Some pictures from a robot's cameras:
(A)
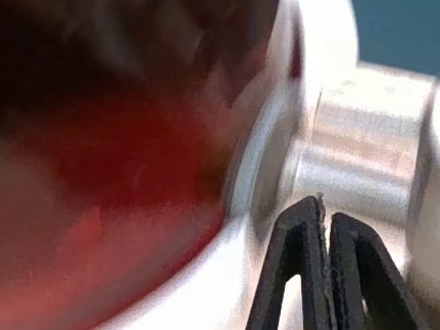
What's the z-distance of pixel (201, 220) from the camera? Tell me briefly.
Somewhere near 13.5 centimeters.
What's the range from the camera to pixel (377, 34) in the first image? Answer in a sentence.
I'd say 96.0 centimeters.
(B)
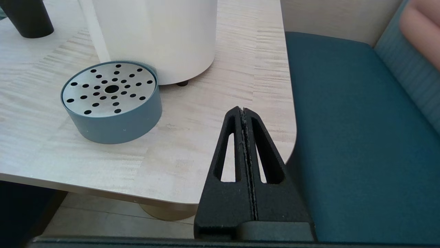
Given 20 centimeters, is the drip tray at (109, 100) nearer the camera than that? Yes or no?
No.
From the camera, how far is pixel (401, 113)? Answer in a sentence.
The camera is 76.1 centimeters from pixel (401, 113).
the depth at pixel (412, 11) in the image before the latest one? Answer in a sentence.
Pixel (412, 11) in the image before the latest one sits about 97.9 centimeters away.
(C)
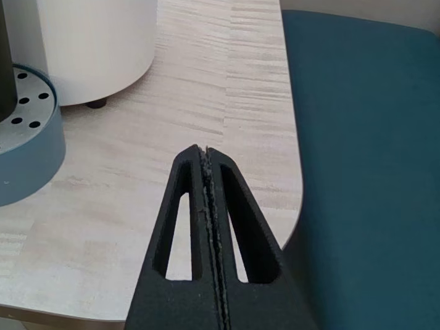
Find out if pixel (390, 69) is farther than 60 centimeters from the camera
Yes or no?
Yes.
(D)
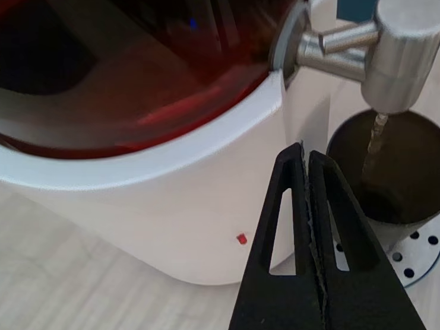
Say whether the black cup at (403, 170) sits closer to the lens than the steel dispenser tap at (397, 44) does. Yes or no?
No.
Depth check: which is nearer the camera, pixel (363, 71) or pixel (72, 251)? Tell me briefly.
Looks like pixel (363, 71).
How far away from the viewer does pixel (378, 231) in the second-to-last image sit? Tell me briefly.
Close to 67.1 centimeters.
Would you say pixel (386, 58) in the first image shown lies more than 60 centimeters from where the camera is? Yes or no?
Yes.
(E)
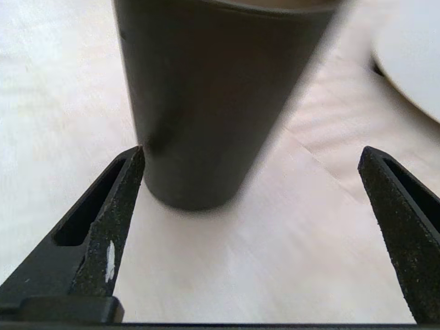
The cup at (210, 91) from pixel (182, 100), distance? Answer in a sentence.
It comes to 1.1 centimeters.
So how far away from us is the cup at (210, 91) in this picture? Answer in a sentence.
It's about 9.5 centimeters away.
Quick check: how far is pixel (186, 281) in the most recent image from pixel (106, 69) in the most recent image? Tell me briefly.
About 17.0 centimeters.
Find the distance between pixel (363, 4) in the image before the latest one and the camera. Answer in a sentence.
It's 90.2 centimeters away.
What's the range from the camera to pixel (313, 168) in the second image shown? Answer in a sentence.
It's roughly 60.6 centimeters from the lens.
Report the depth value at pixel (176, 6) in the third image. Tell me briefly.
Around 53.0 centimeters.
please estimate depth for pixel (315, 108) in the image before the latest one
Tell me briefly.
Close to 23.4 centimeters.
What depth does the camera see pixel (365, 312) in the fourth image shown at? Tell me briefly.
Looks like 7.4 centimeters.
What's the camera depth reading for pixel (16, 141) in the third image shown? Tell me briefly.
25.5 centimeters, roughly.
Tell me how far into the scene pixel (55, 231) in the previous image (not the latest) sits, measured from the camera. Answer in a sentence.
Pixel (55, 231) in the previous image (not the latest) sits about 43.1 centimeters away.
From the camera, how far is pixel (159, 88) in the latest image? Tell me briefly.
10.1 centimeters, roughly.
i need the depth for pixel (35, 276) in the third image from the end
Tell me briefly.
23.2 centimeters.
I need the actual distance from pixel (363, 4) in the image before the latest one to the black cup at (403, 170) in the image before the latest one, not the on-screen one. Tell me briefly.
Roughly 78.5 centimeters.
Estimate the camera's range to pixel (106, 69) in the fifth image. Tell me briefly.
Estimated at 22.8 centimeters.
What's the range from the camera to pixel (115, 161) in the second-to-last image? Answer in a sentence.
Pixel (115, 161) in the second-to-last image sits about 16.1 centimeters away.
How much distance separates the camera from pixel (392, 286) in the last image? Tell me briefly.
Roughly 15.6 centimeters from the viewpoint.
